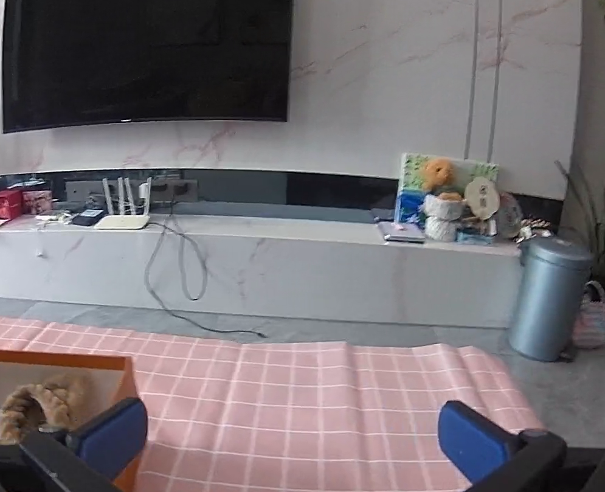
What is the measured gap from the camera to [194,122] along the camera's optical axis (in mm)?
1711

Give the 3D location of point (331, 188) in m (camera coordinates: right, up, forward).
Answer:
(0.112, 0.228, 1.785)

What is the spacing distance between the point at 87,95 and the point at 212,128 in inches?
20.56

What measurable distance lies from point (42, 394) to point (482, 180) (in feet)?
5.527

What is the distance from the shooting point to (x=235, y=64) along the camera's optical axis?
60.49 inches

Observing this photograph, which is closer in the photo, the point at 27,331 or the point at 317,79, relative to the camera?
the point at 27,331

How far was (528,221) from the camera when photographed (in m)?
1.725

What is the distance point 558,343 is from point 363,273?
2.474 ft

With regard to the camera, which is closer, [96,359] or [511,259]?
[96,359]

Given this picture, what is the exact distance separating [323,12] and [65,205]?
4.362 feet

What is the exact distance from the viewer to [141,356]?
63.5 centimetres

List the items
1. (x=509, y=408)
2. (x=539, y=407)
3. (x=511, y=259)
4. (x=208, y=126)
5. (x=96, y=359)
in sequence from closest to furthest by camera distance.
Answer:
1. (x=96, y=359)
2. (x=509, y=408)
3. (x=539, y=407)
4. (x=511, y=259)
5. (x=208, y=126)

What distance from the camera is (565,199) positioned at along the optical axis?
175.8 centimetres

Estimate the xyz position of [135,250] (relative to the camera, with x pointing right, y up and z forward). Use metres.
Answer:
(-0.606, -0.007, 1.591)

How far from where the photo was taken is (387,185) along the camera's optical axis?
1.777 m

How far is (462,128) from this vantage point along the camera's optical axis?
1.686m

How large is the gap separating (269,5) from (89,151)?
940 mm

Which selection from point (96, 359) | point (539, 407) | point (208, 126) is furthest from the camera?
point (208, 126)

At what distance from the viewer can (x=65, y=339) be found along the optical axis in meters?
0.661

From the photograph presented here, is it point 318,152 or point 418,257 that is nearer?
point 418,257

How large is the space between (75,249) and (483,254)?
4.982ft

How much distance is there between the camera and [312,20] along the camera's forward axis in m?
1.579

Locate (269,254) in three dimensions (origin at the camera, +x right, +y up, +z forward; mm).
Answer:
(-116, -29, 1587)
